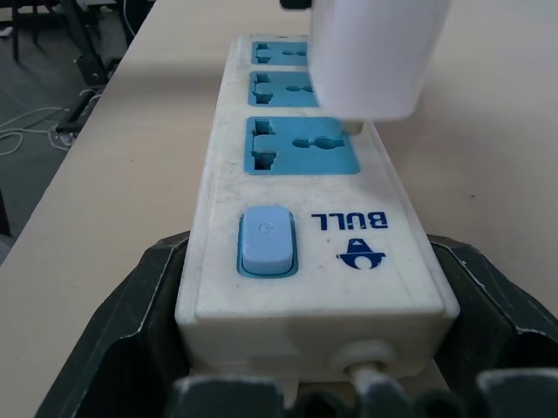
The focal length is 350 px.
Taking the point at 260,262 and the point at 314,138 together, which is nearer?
the point at 260,262

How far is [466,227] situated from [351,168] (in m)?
0.067

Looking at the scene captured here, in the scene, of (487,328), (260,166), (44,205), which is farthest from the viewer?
(44,205)

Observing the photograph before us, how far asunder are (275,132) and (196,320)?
0.209 feet

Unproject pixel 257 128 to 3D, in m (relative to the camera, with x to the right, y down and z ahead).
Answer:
(-0.005, -0.026, 0.111)

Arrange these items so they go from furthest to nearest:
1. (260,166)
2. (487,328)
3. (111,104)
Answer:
1. (111,104)
2. (260,166)
3. (487,328)

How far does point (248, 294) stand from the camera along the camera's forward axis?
2.53 inches

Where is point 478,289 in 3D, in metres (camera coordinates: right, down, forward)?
(0.038, 0.015, 0.063)

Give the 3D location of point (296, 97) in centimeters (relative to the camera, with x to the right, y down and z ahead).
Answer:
(0.8, -4.0, 12.4)

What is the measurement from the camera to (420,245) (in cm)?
7.3

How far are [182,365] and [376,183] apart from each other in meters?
0.061

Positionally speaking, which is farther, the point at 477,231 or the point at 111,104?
the point at 111,104

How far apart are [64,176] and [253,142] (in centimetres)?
11.1

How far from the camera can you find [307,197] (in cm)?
8.3

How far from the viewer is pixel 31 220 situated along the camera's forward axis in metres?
0.139

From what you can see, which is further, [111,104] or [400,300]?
[111,104]

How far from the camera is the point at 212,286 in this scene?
6.5 cm

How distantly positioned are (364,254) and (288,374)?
0.032 meters

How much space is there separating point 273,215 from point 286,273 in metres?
0.013

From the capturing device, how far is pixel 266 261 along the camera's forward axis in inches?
2.60

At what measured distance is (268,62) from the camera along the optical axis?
155mm

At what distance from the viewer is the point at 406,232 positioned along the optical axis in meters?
0.075

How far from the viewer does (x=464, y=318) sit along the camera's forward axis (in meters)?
0.065
